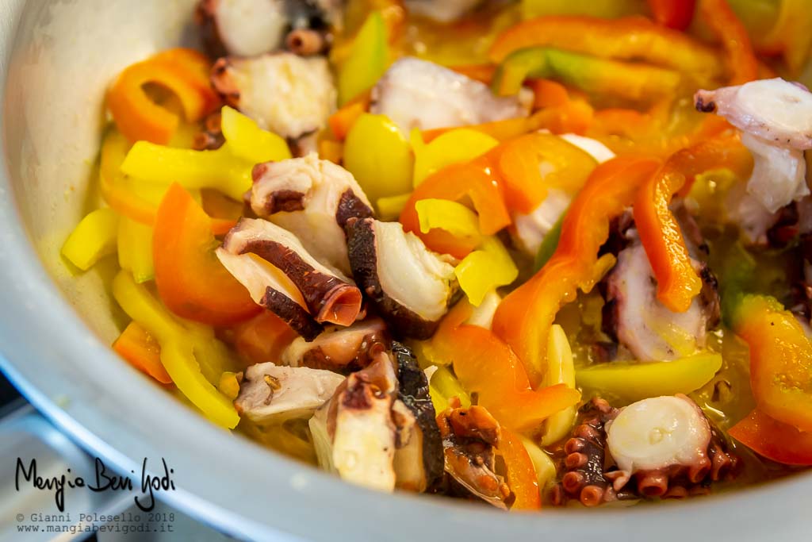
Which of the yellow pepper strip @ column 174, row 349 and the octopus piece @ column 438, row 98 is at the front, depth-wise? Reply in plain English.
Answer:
The yellow pepper strip, by the look of it.
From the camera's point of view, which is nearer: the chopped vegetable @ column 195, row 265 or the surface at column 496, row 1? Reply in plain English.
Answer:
the chopped vegetable @ column 195, row 265
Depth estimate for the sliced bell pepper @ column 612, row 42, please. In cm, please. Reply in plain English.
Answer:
It's about 33.9cm away.
